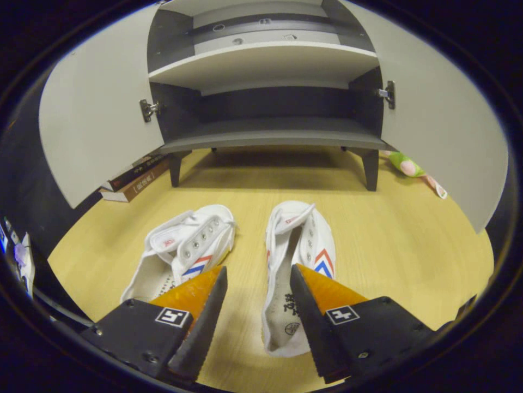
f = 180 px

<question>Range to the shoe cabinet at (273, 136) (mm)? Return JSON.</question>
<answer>{"estimate_mm": 270}</answer>
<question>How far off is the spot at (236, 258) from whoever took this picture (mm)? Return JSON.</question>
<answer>{"estimate_mm": 225}</answer>
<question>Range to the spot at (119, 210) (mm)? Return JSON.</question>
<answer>{"estimate_mm": 337}</answer>
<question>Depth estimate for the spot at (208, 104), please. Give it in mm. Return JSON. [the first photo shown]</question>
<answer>{"estimate_mm": 490}</answer>
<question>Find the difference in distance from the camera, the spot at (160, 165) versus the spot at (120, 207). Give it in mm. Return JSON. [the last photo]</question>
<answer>{"estimate_mm": 126}</answer>
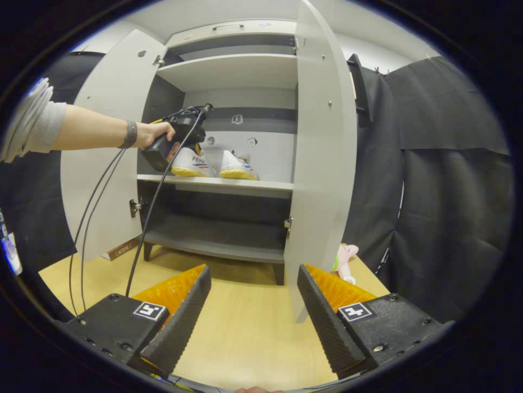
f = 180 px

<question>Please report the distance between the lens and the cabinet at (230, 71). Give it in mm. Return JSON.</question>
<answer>{"estimate_mm": 468}</answer>
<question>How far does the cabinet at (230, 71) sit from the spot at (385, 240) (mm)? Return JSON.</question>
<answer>{"estimate_mm": 1329}</answer>
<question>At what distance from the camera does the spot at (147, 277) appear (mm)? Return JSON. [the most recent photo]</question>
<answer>{"estimate_mm": 390}</answer>
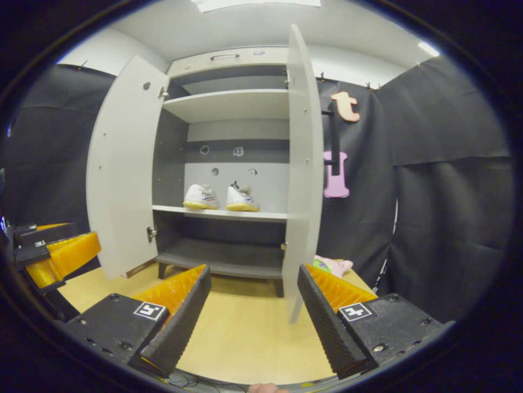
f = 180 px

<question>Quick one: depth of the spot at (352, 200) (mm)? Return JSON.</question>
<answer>{"estimate_mm": 958}</answer>
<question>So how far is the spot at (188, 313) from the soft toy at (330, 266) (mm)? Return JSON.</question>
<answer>{"estimate_mm": 703}</answer>
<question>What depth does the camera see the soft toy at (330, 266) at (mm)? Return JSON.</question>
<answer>{"estimate_mm": 641}</answer>
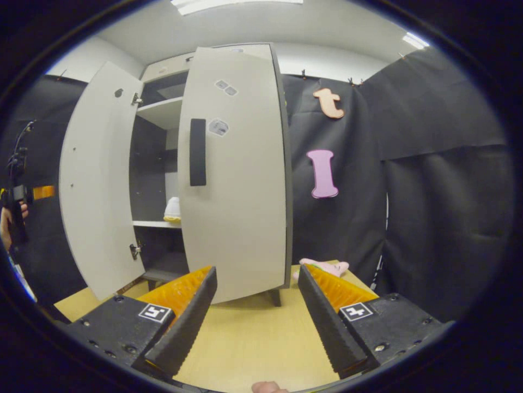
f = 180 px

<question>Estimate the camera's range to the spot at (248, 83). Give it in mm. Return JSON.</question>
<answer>{"estimate_mm": 378}</answer>
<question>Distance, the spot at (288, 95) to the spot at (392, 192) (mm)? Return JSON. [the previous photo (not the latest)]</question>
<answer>{"estimate_mm": 937}</answer>
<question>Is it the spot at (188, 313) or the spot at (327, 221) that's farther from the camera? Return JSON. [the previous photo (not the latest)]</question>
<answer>{"estimate": "spot at (327, 221)"}</answer>
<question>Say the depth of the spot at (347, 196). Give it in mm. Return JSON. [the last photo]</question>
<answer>{"estimate_mm": 956}</answer>
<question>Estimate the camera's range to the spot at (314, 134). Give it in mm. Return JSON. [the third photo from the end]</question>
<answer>{"estimate_mm": 237}</answer>
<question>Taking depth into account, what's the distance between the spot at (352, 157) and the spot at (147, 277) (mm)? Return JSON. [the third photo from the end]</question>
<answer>{"estimate_mm": 587}</answer>
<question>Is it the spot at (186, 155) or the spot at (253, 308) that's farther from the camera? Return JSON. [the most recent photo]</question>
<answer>{"estimate": "spot at (253, 308)"}</answer>
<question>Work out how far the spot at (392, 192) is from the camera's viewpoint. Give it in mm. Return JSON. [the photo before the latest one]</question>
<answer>{"estimate_mm": 910}</answer>
